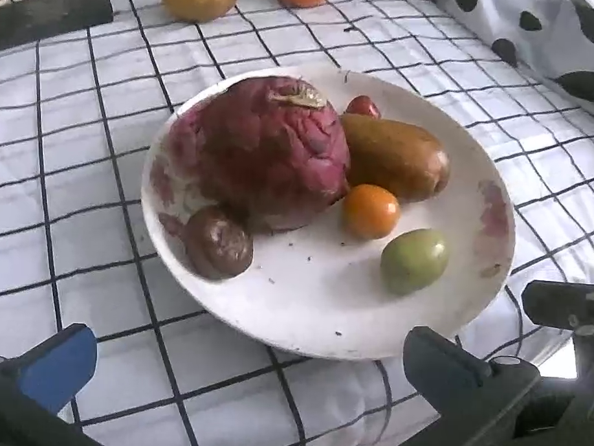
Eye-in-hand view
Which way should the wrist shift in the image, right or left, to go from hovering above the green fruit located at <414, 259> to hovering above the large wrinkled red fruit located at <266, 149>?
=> Left.
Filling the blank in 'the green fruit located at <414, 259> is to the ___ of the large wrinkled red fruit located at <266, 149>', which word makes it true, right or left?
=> Right.
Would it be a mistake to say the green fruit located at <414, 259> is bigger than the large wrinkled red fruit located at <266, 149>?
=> Yes.
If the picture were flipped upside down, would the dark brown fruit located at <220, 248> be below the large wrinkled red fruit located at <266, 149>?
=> No.
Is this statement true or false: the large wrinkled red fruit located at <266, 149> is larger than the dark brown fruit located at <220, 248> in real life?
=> True.
